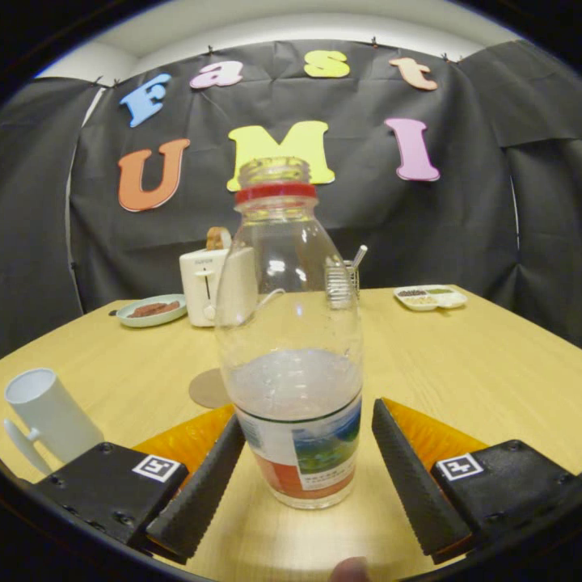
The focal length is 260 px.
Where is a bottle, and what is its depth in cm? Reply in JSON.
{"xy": [288, 334], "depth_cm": 9.6}
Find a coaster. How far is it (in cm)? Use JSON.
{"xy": [209, 394], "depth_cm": 24.7}
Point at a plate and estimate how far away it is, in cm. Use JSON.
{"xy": [134, 322], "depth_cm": 45.8}
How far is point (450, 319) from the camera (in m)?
0.439
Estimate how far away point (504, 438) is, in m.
0.155
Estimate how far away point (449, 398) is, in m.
0.236
